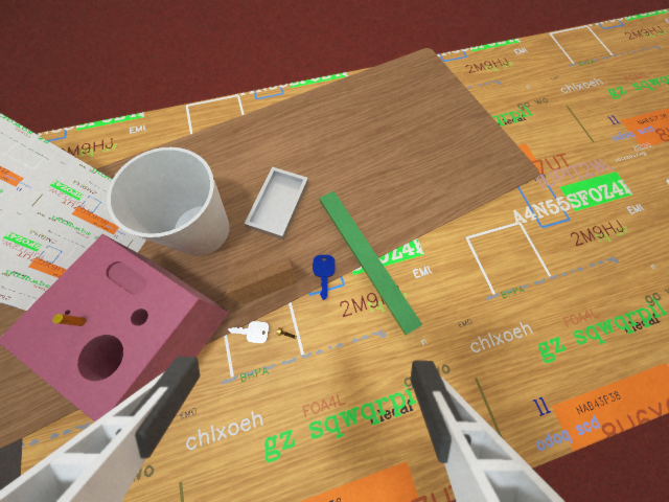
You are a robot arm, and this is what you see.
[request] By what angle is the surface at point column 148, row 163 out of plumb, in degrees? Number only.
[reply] 9
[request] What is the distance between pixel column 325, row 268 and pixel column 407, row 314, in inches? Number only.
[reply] 4
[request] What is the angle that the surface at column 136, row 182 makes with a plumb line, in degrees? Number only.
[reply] 9
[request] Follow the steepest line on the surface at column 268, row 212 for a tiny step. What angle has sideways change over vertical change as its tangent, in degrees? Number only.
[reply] 90
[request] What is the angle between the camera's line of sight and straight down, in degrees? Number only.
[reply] 20
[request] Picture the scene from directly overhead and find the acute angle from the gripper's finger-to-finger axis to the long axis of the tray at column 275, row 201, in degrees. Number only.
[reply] 72
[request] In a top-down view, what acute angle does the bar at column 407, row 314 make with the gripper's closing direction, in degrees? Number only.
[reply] 59
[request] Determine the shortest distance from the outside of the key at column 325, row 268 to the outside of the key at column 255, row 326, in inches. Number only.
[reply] 2
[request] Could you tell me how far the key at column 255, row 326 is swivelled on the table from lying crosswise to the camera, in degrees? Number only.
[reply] 5
